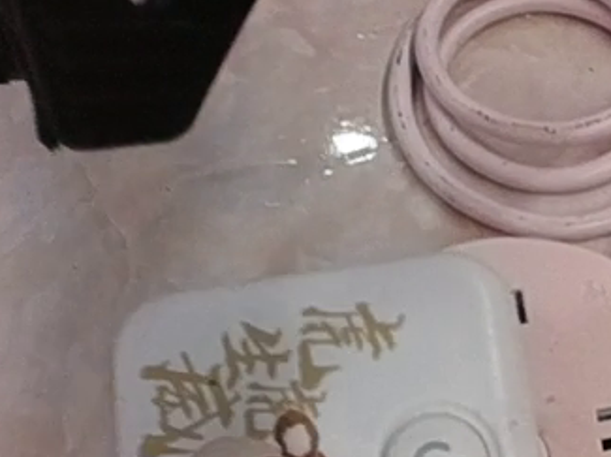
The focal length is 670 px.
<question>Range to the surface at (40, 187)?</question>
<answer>Roughly 22 centimetres.</answer>
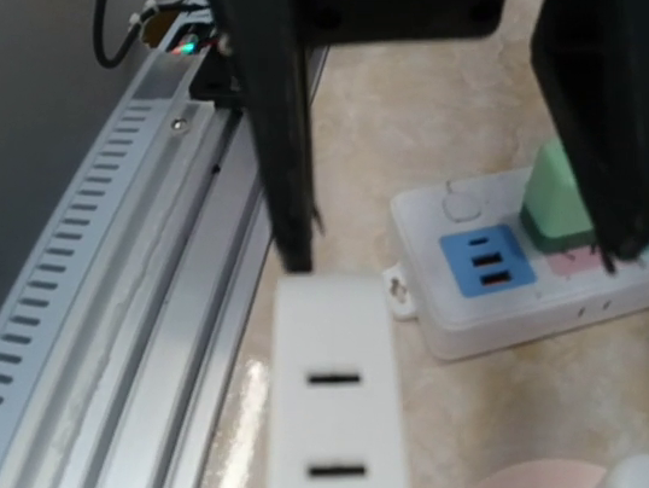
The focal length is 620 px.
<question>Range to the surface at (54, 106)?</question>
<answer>Roughly 40 centimetres.</answer>
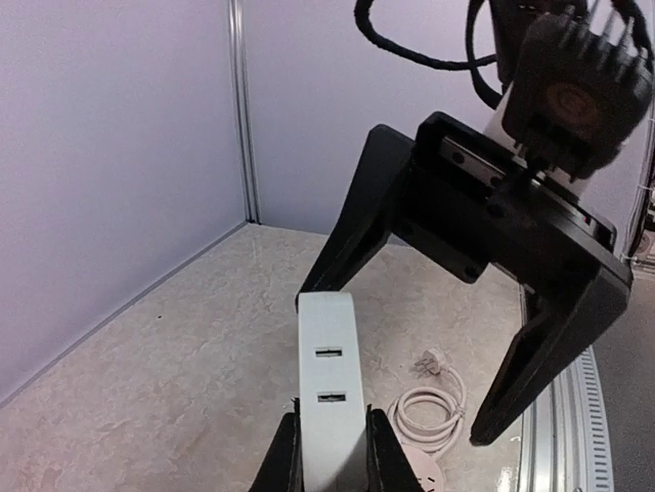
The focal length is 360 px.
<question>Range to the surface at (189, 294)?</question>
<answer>Roughly 68 centimetres.</answer>
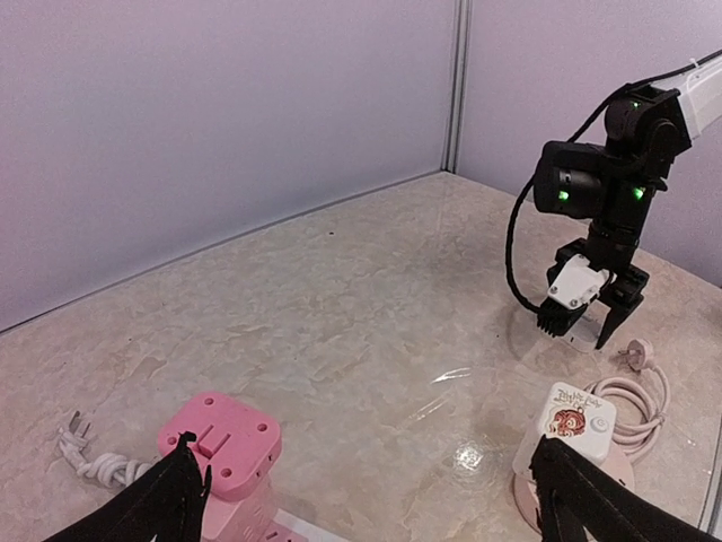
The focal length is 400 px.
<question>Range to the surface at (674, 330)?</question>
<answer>Roughly 44 centimetres.</answer>
